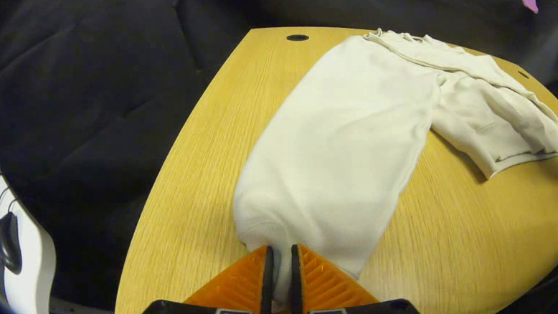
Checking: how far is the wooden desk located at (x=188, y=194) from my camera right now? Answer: roughly 175 mm
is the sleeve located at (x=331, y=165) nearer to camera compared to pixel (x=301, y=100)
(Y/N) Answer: Y
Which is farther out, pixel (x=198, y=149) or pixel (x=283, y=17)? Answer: pixel (x=283, y=17)
